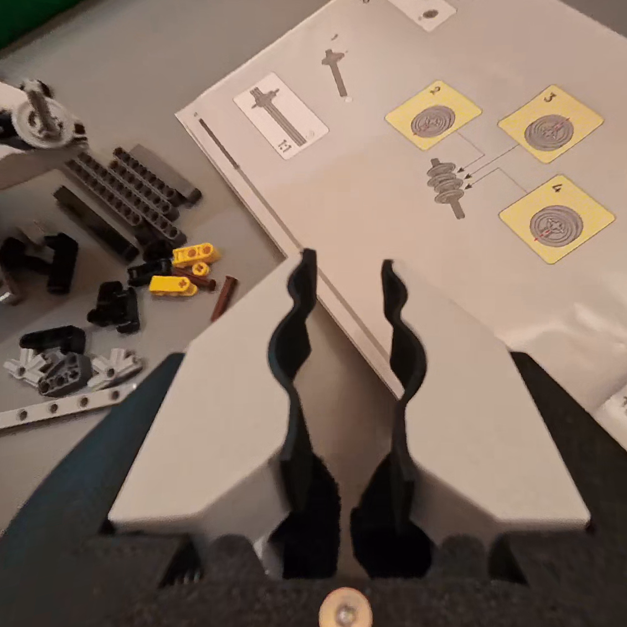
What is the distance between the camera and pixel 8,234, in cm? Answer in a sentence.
The z-distance from the camera to pixel 8,234 is 27.8 centimeters.
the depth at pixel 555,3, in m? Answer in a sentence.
In this image, the depth of pixel 555,3 is roughly 0.222 meters.
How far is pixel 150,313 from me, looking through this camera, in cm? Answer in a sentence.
The camera sees pixel 150,313 at a depth of 23.7 centimeters.
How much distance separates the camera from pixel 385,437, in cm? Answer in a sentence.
In camera coordinates, pixel 385,437 has a depth of 18.6 centimeters.
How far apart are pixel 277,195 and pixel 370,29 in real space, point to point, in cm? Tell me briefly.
Straight-line distance, pixel 277,195 to pixel 370,29: 11.8 centimeters.
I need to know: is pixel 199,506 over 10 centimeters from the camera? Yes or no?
no
